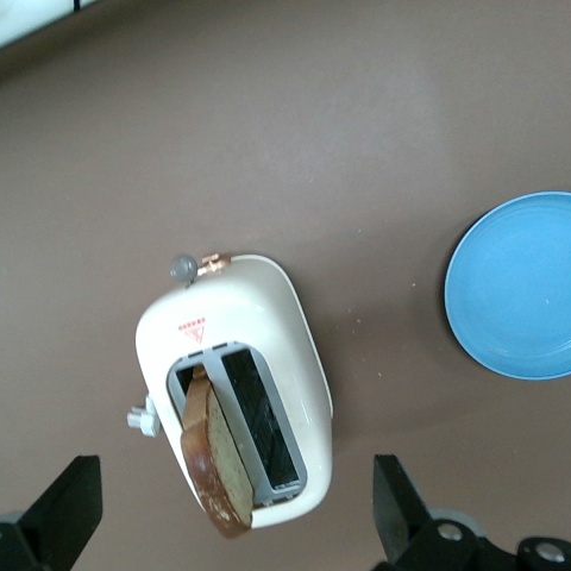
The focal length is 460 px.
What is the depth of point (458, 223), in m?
0.496
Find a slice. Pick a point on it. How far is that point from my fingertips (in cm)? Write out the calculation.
Where the fingertips would meet: pixel (239, 464), depth ≈ 16.4 cm
Slice: pixel (209, 459), depth ≈ 32.1 cm
Ahead = object depth - fingertip depth = 32.1 - 16.4 = 15.7 cm
Right of the fingertips ≈ -3.0 cm
Down from the fingertips ≈ 5.6 cm
Total distance = √(ahead² + right² + down²) = √(15.7² + (-3.0)² + 5.6²) = 16.9 cm
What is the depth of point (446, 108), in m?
0.476
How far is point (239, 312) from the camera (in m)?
0.371
